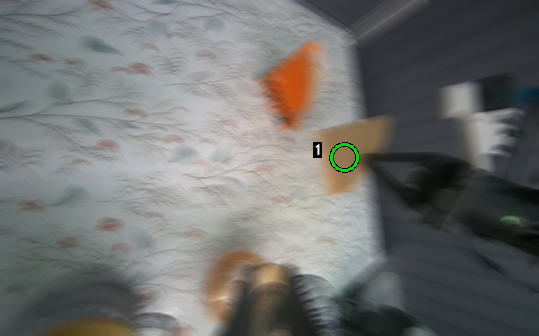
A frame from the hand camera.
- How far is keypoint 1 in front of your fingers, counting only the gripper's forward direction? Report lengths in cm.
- approx. 19.9 cm
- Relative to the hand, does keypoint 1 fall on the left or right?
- right
